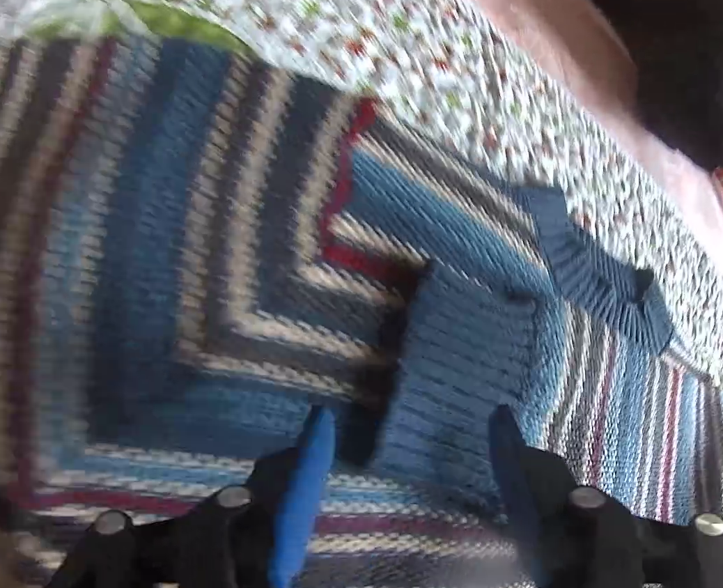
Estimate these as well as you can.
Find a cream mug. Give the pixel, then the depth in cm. Not in this picture.
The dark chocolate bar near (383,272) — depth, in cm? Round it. Not found.
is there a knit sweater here Yes.
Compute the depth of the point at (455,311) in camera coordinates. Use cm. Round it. 18
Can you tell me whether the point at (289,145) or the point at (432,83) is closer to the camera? point at (289,145)
